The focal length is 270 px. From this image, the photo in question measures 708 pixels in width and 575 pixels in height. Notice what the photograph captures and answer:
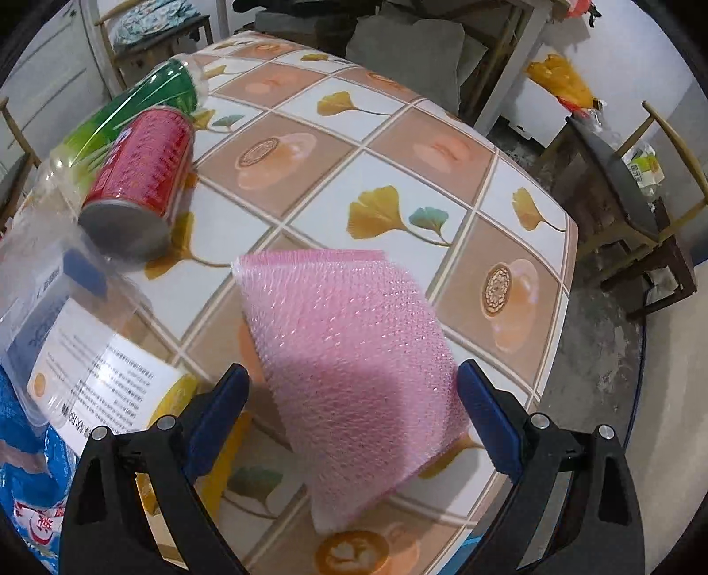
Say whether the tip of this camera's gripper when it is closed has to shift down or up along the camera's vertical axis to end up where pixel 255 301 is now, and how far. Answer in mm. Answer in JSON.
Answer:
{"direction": "up", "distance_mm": 32}

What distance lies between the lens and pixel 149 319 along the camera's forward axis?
130 millimetres

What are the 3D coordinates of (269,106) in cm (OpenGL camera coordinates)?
(-7.7, 17.4, -20.5)

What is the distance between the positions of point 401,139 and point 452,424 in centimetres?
21.1

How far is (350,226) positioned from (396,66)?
110.8 cm

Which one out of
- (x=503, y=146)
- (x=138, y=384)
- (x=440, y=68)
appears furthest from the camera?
(x=503, y=146)

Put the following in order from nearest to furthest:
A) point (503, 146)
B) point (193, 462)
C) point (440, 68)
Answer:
point (193, 462) → point (440, 68) → point (503, 146)

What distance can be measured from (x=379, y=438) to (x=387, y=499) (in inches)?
1.80

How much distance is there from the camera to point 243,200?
0.164m

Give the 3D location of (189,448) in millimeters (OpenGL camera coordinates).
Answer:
(-46, -45, -58)

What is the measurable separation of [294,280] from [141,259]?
113 mm

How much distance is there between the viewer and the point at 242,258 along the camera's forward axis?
143 millimetres

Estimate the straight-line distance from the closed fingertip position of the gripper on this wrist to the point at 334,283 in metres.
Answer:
0.042

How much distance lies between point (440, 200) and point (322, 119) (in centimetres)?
12.4

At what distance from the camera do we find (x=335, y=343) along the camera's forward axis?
118 millimetres

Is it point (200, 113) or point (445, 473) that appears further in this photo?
point (200, 113)

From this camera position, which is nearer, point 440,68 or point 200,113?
point 200,113

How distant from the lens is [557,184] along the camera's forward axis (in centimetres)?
87.1

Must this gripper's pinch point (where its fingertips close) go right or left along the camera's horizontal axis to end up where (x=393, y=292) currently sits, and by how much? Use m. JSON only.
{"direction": "right", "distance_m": 0.021}

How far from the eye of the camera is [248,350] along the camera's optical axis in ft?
0.435

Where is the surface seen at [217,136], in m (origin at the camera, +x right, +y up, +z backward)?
(-0.114, 0.133, -0.186)

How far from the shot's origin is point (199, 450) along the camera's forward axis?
2.43 inches

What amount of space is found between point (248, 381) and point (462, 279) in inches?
5.22

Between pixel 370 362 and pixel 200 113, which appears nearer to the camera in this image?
pixel 370 362

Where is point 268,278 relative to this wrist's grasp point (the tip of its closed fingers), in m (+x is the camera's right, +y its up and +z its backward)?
(-0.041, 0.043, 0.000)

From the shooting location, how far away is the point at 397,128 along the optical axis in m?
0.206

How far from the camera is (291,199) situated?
0.168 metres
